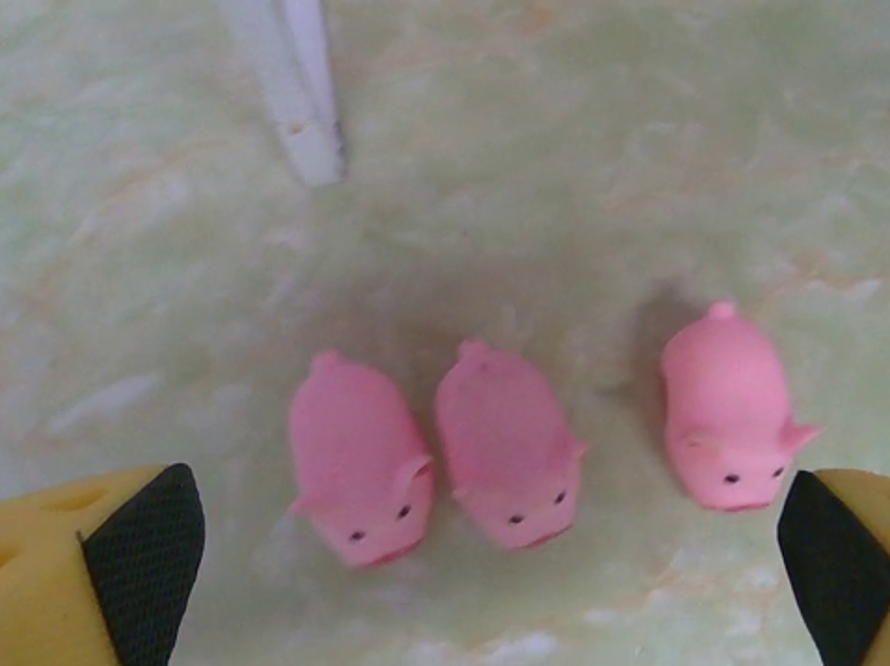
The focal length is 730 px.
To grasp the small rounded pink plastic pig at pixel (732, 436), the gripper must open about 3.2 cm.
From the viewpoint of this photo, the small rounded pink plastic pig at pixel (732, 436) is 16.8 cm away.
